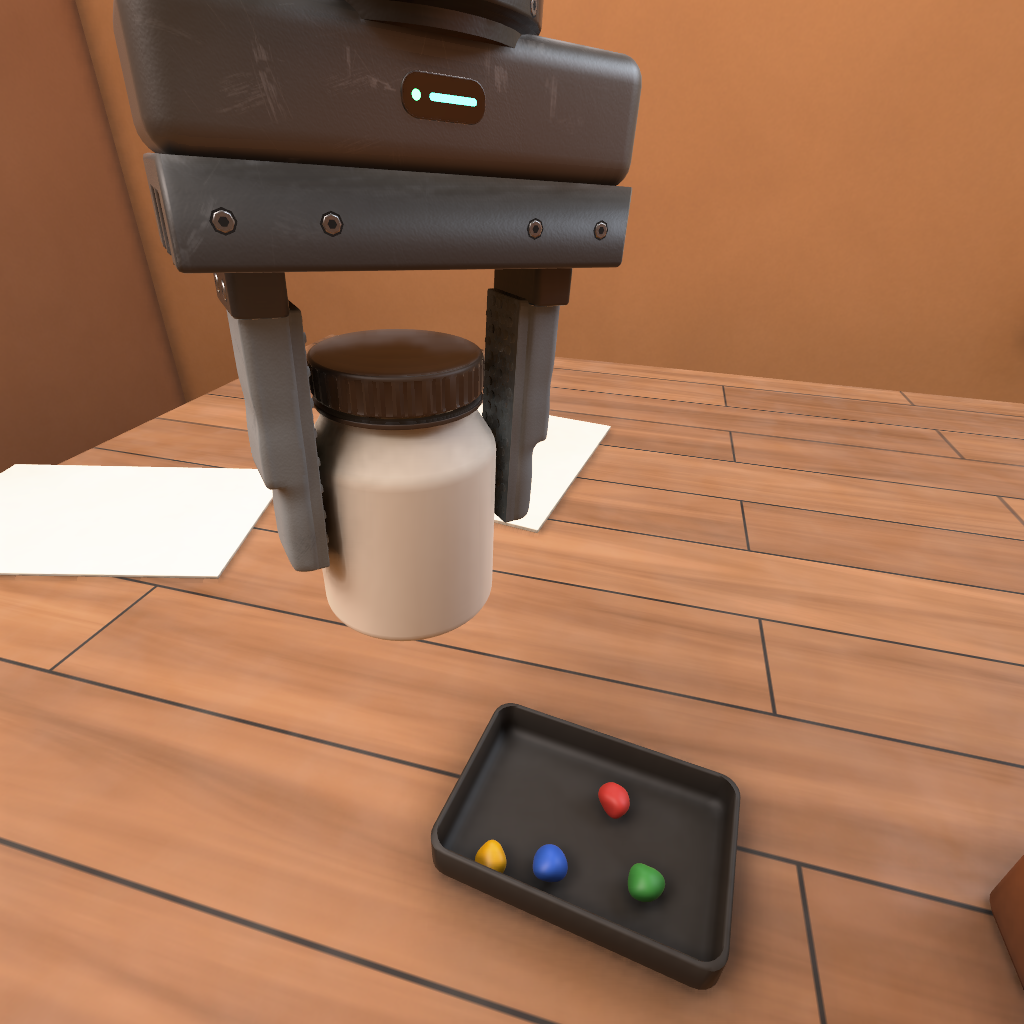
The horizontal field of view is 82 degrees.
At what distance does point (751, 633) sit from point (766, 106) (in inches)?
36.74

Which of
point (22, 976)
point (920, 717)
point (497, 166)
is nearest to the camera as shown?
point (497, 166)

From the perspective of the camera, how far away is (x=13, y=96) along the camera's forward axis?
1039mm

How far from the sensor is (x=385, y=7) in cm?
10.8

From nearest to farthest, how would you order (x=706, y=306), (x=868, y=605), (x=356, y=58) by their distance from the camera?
(x=356, y=58), (x=868, y=605), (x=706, y=306)

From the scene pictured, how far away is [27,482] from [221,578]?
28.1 centimetres

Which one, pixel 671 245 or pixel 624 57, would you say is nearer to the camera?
pixel 624 57

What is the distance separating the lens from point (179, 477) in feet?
1.905

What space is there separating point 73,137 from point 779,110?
1313 mm

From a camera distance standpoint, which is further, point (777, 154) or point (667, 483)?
point (777, 154)

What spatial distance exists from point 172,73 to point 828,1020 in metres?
0.350

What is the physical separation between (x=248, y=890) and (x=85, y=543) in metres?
0.350

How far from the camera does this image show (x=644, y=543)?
50.7 cm

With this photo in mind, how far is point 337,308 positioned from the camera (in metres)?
1.294

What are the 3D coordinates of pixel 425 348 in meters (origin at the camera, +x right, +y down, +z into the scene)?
(-0.026, -0.049, 0.174)

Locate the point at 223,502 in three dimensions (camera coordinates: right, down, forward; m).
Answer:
(-0.268, -0.009, 0.542)

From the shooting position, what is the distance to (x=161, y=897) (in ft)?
0.845

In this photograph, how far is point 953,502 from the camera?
585 millimetres

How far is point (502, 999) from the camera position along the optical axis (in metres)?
0.230

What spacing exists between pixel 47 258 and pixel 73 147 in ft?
0.755

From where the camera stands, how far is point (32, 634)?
15.50 inches

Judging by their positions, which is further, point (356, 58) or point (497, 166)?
point (497, 166)

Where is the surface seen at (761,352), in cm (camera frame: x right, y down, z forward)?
(47.8, -30.6, 111.9)
